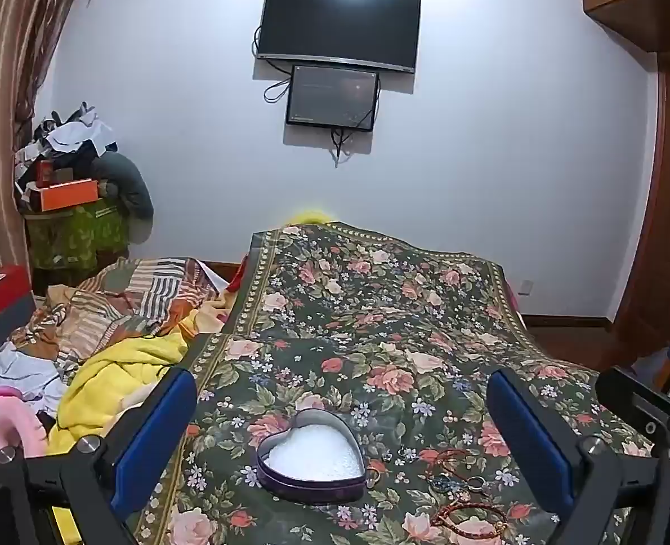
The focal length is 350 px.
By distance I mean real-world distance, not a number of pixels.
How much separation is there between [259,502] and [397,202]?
1.539 m

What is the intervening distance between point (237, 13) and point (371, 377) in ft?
5.664

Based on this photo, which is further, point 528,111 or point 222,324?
point 528,111

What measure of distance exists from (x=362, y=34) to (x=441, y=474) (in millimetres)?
1629

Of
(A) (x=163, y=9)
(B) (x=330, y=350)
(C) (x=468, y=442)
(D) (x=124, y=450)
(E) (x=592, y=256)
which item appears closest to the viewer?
(D) (x=124, y=450)

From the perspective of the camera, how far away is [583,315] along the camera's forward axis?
1888 mm

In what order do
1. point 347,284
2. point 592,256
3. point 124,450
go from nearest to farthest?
point 124,450
point 347,284
point 592,256

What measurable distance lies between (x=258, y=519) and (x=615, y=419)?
0.418 meters

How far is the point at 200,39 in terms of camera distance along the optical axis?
132.9 cm

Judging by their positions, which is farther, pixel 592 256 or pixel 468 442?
pixel 592 256

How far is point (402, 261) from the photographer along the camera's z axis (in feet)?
3.089

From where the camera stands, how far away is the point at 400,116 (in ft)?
4.894

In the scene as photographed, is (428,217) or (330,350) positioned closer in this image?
(330,350)

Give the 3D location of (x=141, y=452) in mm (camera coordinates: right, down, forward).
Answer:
(-49, 45, 68)

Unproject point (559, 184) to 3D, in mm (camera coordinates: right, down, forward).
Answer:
(1249, -492, 1591)

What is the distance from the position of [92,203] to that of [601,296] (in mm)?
2991

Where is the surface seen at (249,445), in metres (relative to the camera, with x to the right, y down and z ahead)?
(-0.087, 0.176, 0.313)

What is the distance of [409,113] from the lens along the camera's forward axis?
1.486 m

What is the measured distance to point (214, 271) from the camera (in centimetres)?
111.6

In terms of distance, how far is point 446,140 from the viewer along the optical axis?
5.020ft

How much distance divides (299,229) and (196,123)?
1.016m

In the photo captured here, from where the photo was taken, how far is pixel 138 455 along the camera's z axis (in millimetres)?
67

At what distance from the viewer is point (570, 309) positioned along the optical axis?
6.131 feet
